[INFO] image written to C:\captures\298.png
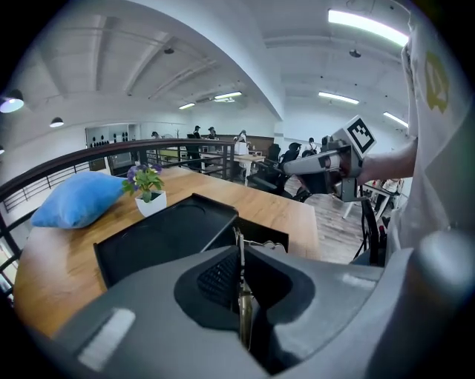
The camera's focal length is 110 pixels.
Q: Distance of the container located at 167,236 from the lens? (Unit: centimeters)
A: 16.1cm
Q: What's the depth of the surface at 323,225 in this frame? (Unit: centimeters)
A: 153.3cm
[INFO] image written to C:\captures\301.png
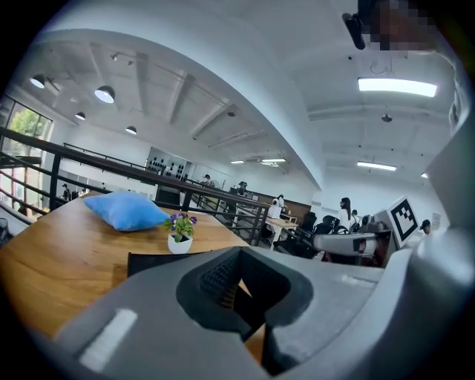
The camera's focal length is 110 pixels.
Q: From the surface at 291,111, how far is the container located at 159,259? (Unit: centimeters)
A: 276.3cm
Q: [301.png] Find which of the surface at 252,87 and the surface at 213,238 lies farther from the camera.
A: the surface at 252,87
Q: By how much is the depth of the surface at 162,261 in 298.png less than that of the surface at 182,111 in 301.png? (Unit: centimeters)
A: 359.9cm
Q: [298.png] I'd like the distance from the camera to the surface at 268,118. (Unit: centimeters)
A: 411.3cm
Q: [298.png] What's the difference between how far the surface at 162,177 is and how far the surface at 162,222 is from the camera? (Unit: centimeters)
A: 42.4cm
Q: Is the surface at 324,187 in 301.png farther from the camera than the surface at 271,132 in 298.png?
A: no
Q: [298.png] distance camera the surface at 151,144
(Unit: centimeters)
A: 70.0cm
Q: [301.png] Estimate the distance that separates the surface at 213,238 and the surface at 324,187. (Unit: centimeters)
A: 468.0cm
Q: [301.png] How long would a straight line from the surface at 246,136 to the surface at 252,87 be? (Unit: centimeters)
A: 303.8cm
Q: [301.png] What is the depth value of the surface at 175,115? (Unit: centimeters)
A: 402.9cm
